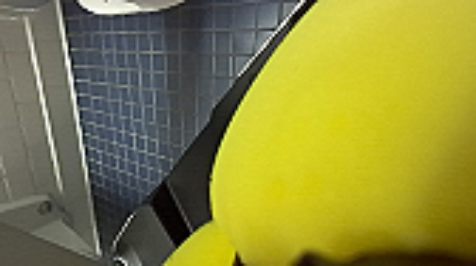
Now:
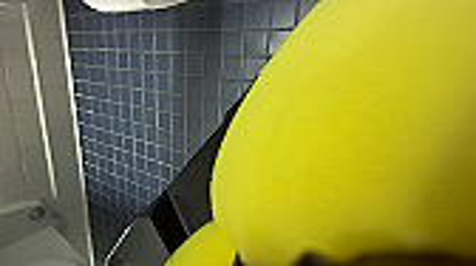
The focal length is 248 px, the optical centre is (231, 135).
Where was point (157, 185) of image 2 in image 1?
[157, 178]
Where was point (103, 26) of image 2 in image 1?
[100, 29]
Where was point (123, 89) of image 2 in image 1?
[122, 87]
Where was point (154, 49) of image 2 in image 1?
[149, 49]
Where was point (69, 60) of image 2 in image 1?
[69, 62]
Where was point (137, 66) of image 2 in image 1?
[134, 66]
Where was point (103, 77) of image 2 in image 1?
[103, 77]
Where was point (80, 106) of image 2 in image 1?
[82, 105]
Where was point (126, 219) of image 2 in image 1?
[128, 209]
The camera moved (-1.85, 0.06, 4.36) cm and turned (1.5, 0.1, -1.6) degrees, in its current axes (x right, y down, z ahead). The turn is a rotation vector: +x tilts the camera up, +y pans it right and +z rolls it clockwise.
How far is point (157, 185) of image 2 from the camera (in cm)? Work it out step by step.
Match in image 1: (157, 178)
Lens distortion: small
Without the rotation = (157, 178) rotated by (-1.5, -0.1, 1.6) degrees = (155, 183)
Disparity in x = 155 − 157 = -2 px, too small to triangulate
Depth ≈ 77.0 cm
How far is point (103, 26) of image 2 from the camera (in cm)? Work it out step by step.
Match in image 1: (100, 29)
Lens distortion: small
Without the rotation = (100, 29) rotated by (-1.5, -0.1, 1.6) degrees = (104, 33)
Disparity in y = 33 − 26 = 7 px, too small to triangulate
Depth ≈ 73.9 cm
